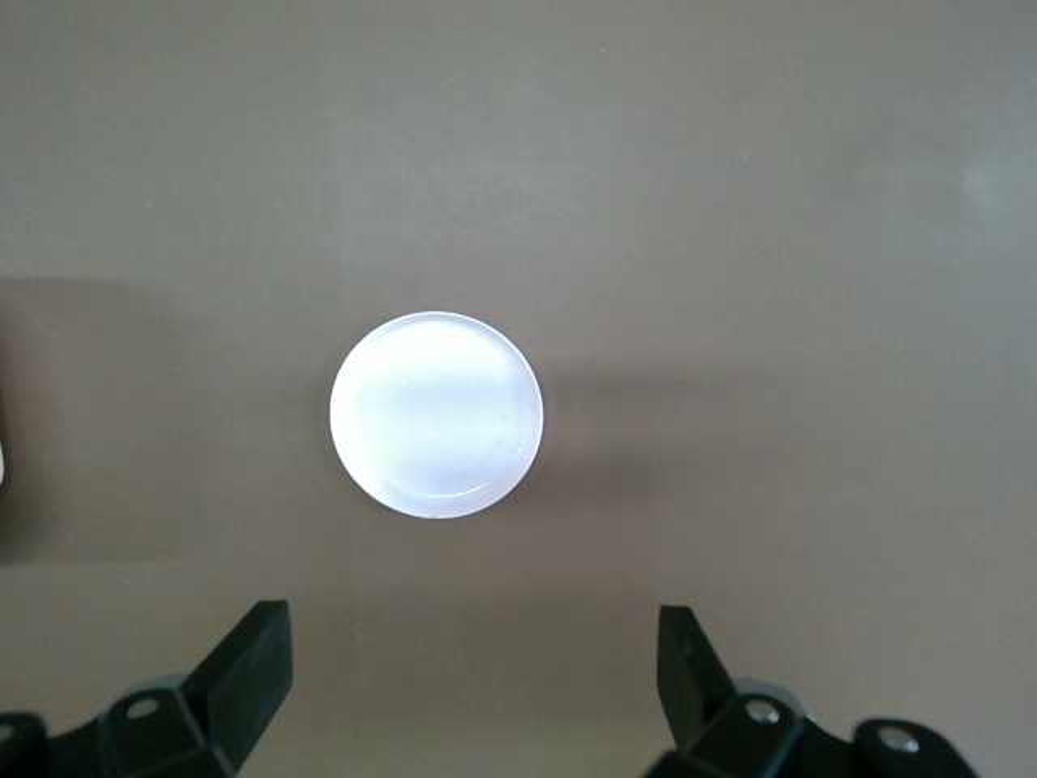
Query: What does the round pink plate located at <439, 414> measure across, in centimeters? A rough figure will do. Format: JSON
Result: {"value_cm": 19}
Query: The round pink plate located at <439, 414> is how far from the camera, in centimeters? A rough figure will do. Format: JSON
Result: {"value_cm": 56}
